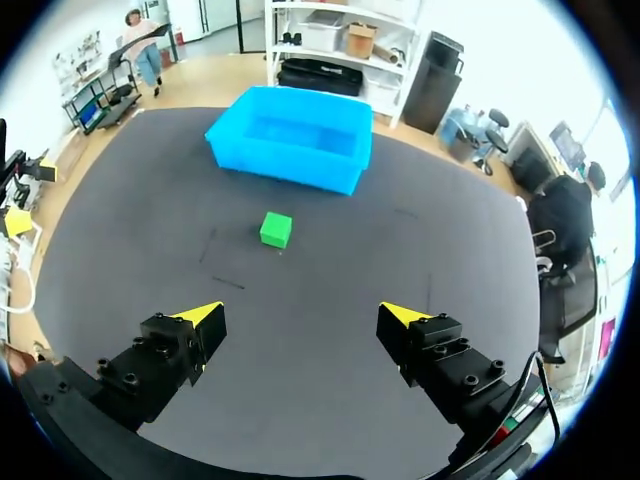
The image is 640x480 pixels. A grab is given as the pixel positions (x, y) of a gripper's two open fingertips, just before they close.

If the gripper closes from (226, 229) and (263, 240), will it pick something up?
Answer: No

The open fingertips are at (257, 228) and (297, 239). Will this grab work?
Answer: Yes

